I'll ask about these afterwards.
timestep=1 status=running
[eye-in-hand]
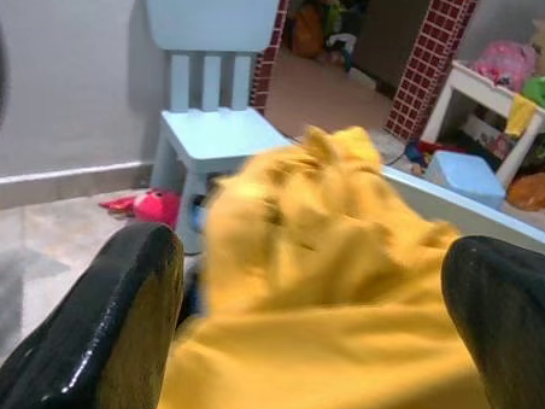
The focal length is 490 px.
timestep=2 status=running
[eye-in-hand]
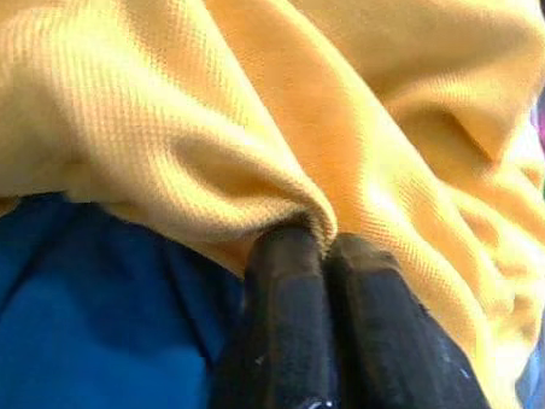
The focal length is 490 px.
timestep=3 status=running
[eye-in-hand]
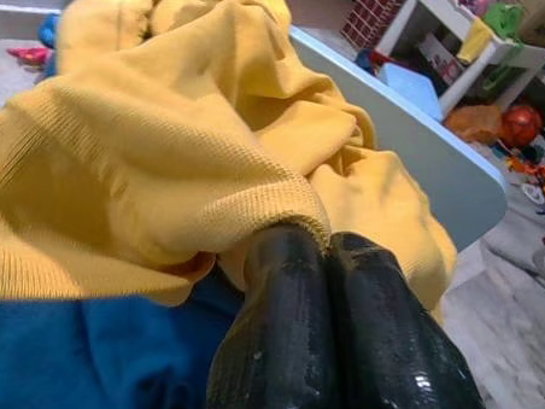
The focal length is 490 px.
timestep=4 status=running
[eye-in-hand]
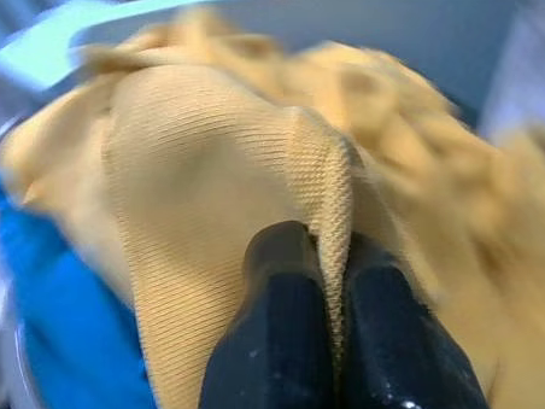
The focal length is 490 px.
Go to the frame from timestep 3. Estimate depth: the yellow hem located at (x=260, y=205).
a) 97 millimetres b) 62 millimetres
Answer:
a
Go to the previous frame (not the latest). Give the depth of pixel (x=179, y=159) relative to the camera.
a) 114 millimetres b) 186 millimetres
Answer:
a
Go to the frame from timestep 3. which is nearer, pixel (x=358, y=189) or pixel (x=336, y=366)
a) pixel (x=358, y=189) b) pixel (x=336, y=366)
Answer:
b
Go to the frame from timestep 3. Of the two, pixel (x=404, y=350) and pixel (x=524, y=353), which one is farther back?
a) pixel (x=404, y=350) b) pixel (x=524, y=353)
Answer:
b
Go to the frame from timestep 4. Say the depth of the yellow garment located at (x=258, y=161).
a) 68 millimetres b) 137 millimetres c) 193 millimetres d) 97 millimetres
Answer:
d
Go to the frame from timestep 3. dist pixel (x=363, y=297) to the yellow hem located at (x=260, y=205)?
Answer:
35 millimetres.
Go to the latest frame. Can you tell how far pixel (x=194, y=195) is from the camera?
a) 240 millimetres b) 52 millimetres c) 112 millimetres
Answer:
c
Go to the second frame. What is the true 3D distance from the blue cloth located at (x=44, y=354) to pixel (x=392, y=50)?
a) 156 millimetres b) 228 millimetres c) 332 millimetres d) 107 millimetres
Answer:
d
